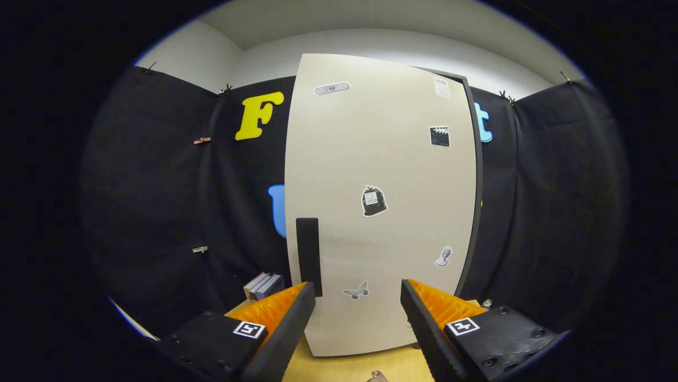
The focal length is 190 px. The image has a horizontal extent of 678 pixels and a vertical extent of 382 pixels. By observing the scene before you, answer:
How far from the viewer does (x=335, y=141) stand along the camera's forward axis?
0.287m

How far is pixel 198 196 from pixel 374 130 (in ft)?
3.286

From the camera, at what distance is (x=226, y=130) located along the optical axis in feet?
2.843

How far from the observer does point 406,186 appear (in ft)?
0.975

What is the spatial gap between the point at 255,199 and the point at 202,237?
431mm

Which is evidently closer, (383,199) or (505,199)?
(383,199)

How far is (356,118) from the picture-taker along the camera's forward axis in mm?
290

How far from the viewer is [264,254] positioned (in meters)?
0.832

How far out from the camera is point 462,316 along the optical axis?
66mm

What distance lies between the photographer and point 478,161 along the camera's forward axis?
310 millimetres

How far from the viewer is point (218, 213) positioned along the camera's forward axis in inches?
33.57

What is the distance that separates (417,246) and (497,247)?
984 millimetres

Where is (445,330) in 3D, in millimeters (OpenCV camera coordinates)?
(50, 78, 58)

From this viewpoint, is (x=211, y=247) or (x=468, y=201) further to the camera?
(x=211, y=247)

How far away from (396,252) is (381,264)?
0.035 m

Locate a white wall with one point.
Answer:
[387, 44]

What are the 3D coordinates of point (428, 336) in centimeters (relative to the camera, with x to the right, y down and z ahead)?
(4.5, 8.8, 6.3)

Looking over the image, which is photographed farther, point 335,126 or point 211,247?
point 211,247
